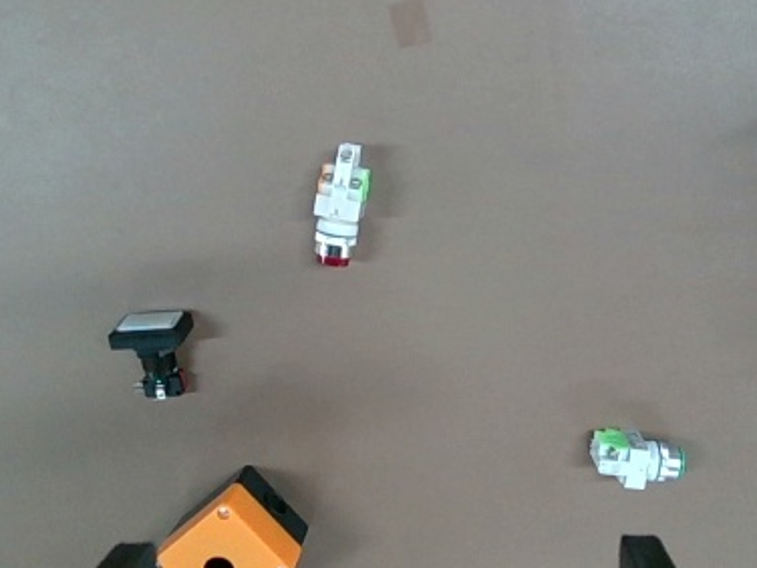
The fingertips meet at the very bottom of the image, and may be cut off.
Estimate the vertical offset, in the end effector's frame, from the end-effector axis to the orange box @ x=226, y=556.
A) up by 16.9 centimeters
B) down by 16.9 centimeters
B)
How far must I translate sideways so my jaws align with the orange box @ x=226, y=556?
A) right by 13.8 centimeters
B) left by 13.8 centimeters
B)
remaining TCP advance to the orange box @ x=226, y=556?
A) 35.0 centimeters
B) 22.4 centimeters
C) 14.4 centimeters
A)
